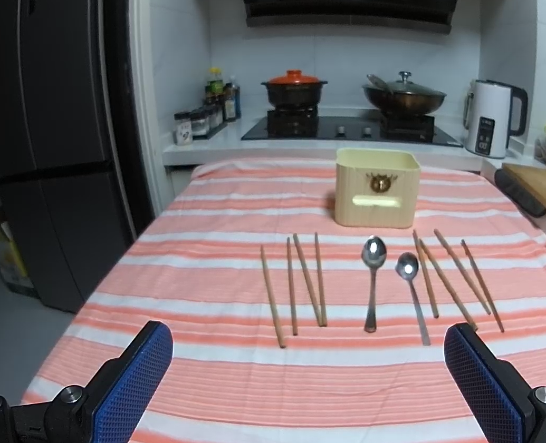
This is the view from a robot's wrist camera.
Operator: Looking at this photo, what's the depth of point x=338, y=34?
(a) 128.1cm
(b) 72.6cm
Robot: a
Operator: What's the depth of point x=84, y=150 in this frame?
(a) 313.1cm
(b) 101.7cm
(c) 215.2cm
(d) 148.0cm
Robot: b
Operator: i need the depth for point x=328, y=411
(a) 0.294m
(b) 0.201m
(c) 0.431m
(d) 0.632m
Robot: a
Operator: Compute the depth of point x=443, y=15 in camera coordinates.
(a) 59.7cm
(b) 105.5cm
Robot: b
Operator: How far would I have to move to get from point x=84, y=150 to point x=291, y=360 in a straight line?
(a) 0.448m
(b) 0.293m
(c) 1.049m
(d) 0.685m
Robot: c
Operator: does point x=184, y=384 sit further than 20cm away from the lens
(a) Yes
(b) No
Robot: a
